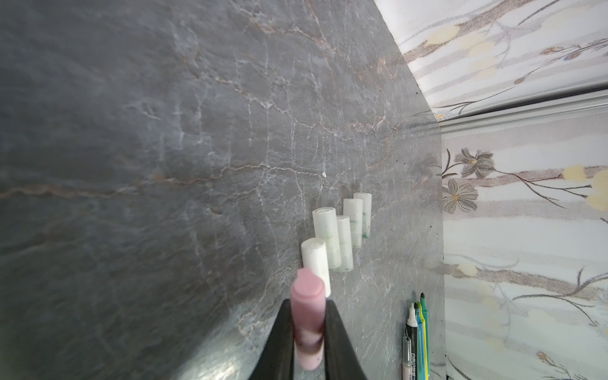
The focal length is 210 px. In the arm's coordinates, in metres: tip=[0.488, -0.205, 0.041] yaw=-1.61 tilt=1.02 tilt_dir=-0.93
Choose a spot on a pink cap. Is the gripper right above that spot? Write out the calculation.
Pink cap: at (307, 317)
Where the gripper would land: (268, 296)
Offset right in the image ≈ -0.016 m (as if seen from straight overhead; perspective puts the point's pixel right of the landing spot)
Offset up in the image ≈ 0.005 m (as if seen from straight overhead; perspective puts the point's pixel below the landing spot)
Image right, in the arm's axes = (cos(yaw), sin(yaw)) = (cos(-1.61), sin(-1.61)) = (-0.039, -0.999)
Image up, in the arm's axes = (-sin(yaw), cos(yaw)) = (0.999, -0.039)
Move = offset right × image right + offset up × image up = -0.016 × (-0.039, -0.999) + 0.005 × (0.999, -0.039) = (0.006, 0.016) m
Target = tip + move = (0.488, -0.205) + (0.006, 0.016) = (0.494, -0.189) m
Distance to move = √(0.006² + 0.016²) = 0.017 m
Lined up (within 0.02 m)? 0.017 < 0.02, so yes
